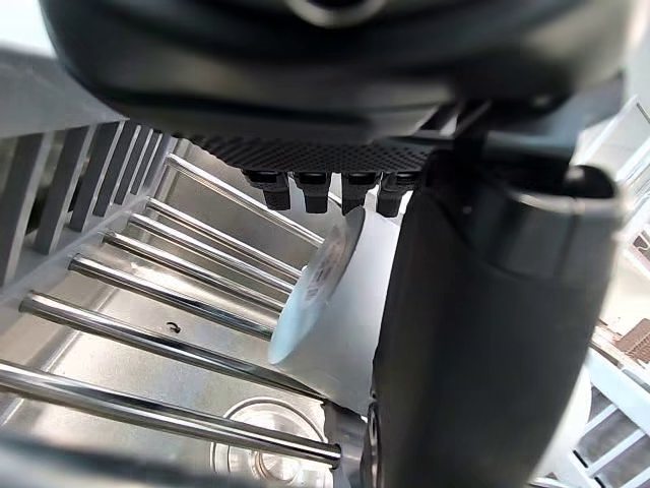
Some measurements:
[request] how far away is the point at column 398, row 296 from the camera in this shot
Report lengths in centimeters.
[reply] around 6.5 centimeters
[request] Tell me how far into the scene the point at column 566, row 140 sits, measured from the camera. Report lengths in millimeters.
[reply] around 48 millimeters
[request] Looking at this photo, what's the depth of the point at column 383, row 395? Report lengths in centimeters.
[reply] around 7.2 centimeters
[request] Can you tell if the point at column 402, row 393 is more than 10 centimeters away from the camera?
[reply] no
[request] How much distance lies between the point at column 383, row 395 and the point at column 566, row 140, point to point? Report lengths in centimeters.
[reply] around 6.2 centimeters
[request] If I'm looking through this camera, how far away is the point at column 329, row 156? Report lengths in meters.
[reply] around 0.075 meters
